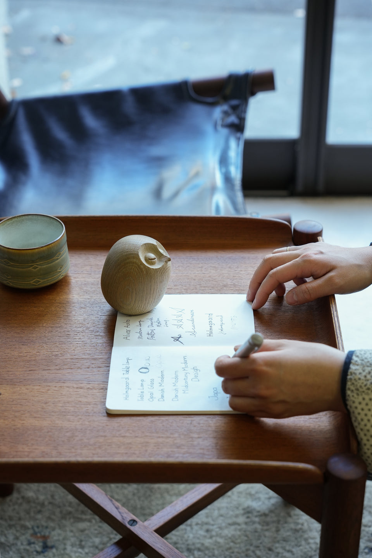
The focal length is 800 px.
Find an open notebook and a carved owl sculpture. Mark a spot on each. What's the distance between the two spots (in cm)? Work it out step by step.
Open notebook: at (176, 354), depth ≈ 84.6 cm
Carved owl sculpture: at (135, 274), depth ≈ 86.2 cm
Difference in the image plane ≈ 9.5 cm
Depth difference = 86.2 - 84.6 = 1.6 cm
Distance = √(difference in the image plane² + depth difference²) = √(9.5² + 1.6²) = 9.6 cm
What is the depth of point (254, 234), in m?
1.054
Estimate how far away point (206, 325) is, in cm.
88.9
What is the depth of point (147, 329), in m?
0.880
